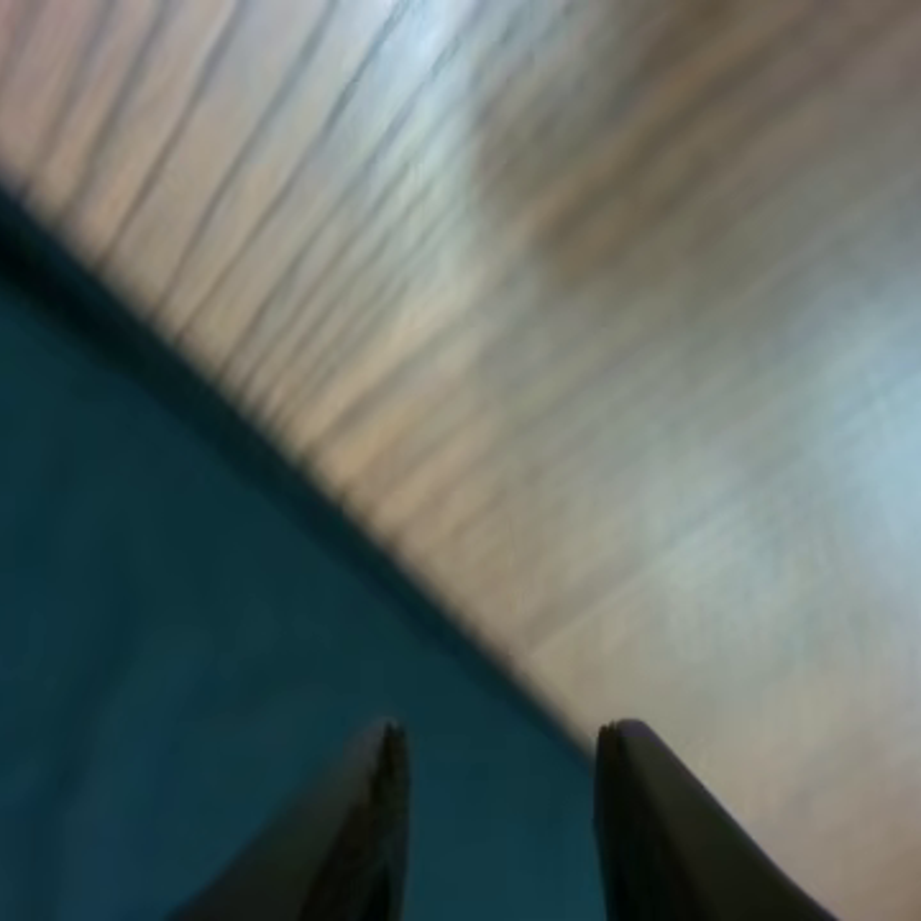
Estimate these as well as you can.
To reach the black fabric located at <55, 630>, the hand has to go left.
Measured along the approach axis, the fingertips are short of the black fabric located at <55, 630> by 10.6 cm.
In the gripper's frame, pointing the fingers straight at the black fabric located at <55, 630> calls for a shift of 11.8 cm to the left and 6.1 cm down.
